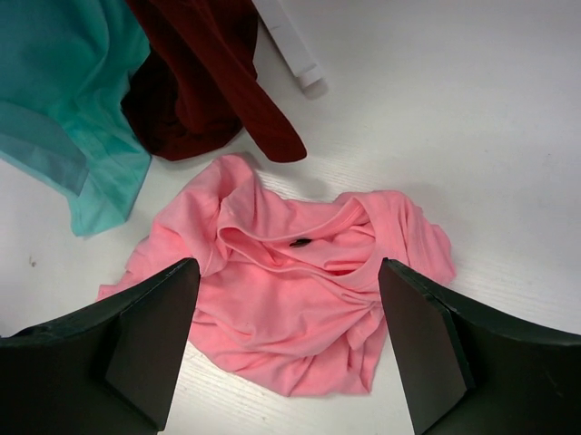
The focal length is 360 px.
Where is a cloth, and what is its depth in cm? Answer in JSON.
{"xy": [289, 314], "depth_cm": 35.4}
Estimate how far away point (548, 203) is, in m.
0.345
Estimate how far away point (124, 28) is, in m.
0.461
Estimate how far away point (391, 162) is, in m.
0.395
